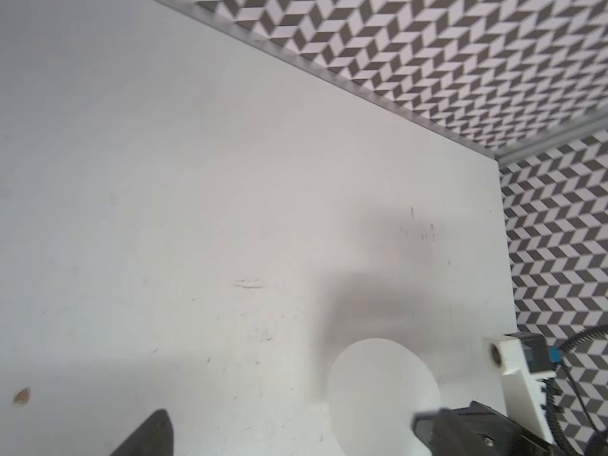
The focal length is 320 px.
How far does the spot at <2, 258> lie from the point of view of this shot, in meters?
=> about 0.247 m
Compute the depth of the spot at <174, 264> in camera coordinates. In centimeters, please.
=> about 32.8 cm
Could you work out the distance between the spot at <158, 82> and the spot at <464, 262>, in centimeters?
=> about 60.0 cm
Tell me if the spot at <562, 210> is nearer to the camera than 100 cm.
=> yes
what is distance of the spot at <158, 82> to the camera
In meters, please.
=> about 0.357 m
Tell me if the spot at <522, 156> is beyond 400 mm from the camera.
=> yes
